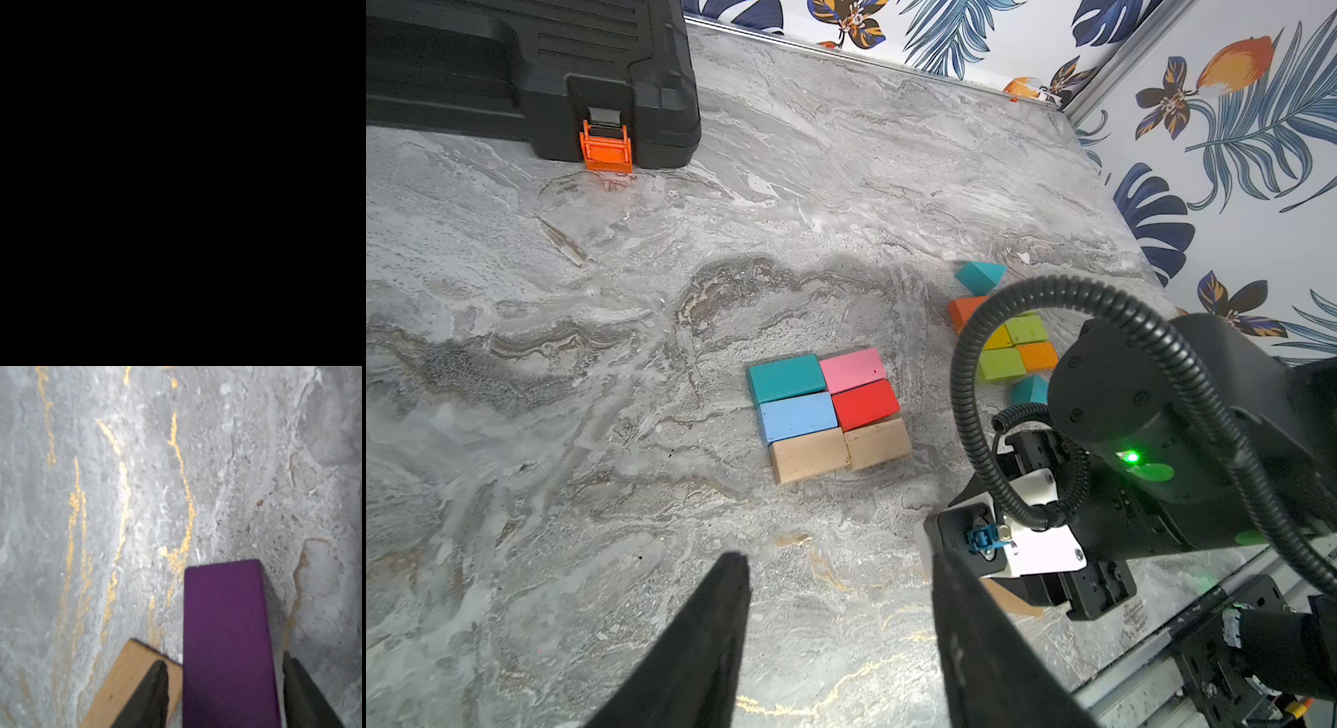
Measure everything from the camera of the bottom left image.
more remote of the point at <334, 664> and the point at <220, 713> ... The point at <334, 664>
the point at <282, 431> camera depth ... 0.09 m
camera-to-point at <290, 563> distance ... 0.10 m
